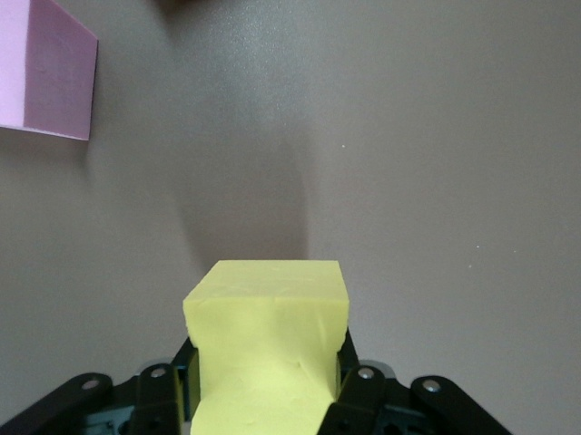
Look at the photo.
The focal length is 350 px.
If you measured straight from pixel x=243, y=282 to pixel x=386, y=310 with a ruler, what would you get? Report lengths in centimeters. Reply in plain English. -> roughly 13.9 cm
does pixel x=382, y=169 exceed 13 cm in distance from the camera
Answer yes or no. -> yes
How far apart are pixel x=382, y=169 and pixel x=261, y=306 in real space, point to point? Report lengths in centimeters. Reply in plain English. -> They're about 14.2 cm apart.
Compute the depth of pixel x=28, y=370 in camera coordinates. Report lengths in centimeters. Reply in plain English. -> Somewhere near 23.2 cm.
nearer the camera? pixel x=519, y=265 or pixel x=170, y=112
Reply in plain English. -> Pixel x=170, y=112 is closer to the camera.
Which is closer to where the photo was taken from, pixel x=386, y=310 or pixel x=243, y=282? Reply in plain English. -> Pixel x=243, y=282, I think.
